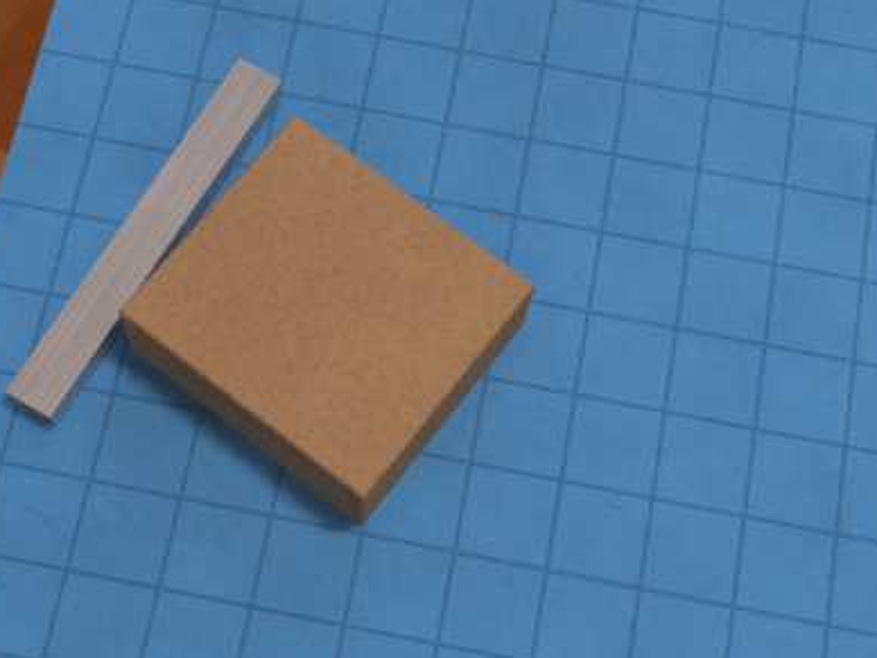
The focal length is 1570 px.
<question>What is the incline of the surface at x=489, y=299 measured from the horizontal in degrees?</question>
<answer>0</answer>
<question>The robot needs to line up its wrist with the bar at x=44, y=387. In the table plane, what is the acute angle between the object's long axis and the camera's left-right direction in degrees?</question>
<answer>60</answer>
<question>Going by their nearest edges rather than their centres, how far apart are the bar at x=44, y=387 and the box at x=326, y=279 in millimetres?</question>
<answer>6</answer>
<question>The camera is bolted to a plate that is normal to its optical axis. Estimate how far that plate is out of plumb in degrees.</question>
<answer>70</answer>
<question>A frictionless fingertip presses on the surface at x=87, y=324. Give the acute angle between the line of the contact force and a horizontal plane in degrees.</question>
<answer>90</answer>
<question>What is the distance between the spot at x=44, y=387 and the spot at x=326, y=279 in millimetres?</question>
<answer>87</answer>
